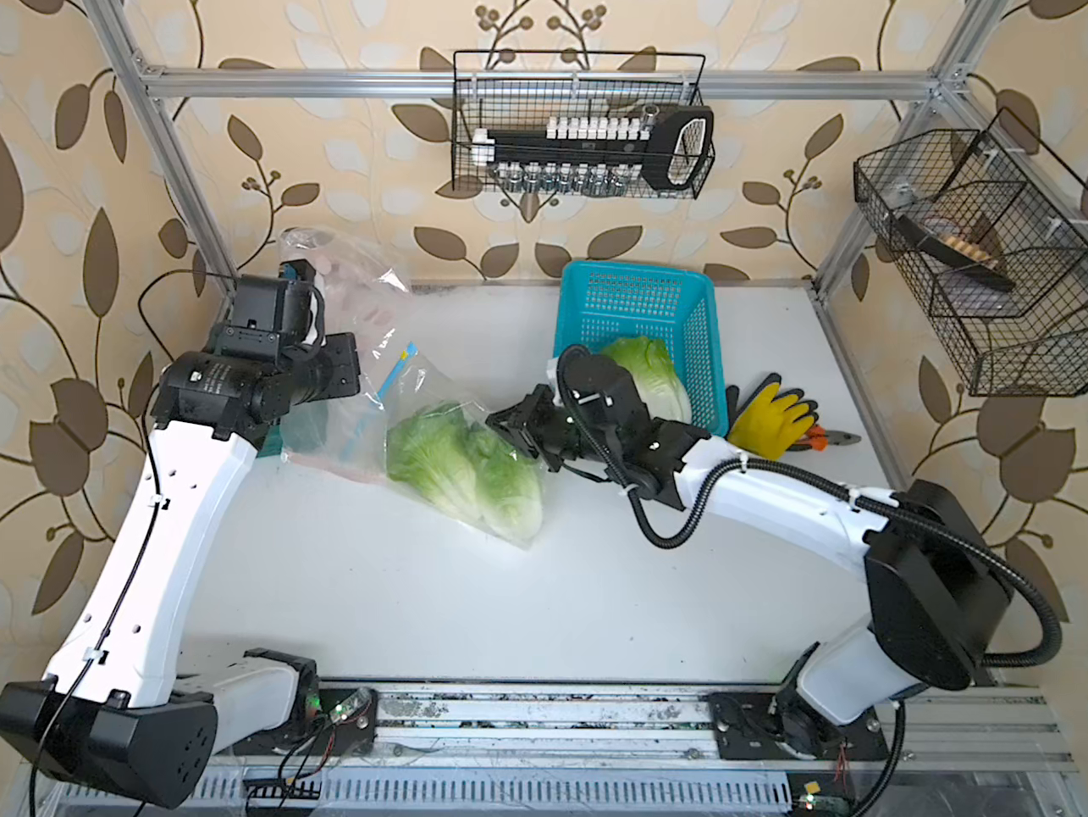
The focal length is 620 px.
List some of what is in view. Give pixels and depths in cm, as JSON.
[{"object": "dark tool in right basket", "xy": [970, 258], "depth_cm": 75.6}, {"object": "socket set black holder", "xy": [672, 147], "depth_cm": 85.3}]
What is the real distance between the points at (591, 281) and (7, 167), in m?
0.86
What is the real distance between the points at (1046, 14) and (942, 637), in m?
0.80
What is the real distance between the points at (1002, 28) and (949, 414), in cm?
54.2
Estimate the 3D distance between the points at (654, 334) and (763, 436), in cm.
27.5
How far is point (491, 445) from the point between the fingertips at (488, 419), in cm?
3.7
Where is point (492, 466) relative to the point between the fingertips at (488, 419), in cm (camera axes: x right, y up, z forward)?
0.4, -6.2, -0.1
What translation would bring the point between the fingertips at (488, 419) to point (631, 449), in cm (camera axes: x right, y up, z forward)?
15.0, -1.3, -16.0
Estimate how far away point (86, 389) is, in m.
0.86
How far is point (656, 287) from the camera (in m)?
1.13
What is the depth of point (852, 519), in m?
0.48
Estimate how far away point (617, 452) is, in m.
0.64
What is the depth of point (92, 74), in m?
0.87
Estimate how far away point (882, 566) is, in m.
0.44
